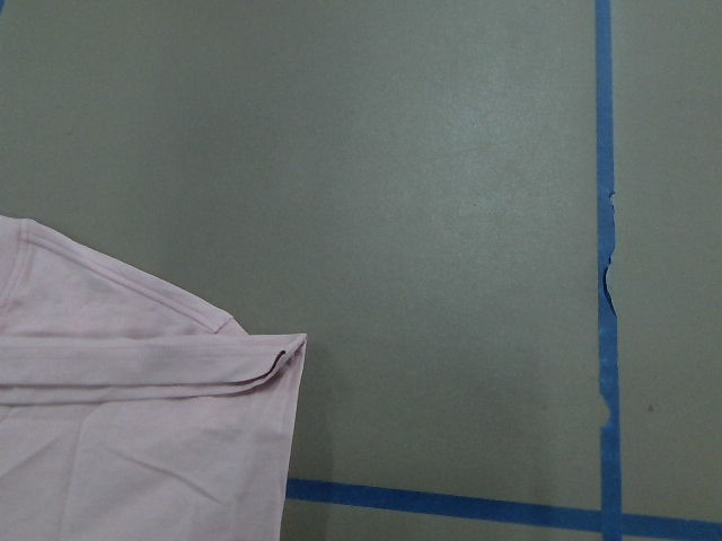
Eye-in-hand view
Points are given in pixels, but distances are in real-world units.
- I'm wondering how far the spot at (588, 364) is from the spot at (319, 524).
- ~16.1 centimeters.
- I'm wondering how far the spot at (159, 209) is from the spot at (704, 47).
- ~35.5 centimeters.
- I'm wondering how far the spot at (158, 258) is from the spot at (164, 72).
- ~12.3 centimeters.
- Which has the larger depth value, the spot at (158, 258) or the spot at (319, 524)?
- The spot at (158, 258).
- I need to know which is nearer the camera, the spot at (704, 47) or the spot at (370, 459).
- The spot at (370, 459).
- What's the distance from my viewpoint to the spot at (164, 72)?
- ~32.9 centimeters.
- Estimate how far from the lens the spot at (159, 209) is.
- ~30.5 centimeters.
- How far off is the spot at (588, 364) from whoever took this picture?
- ~27.8 centimeters.
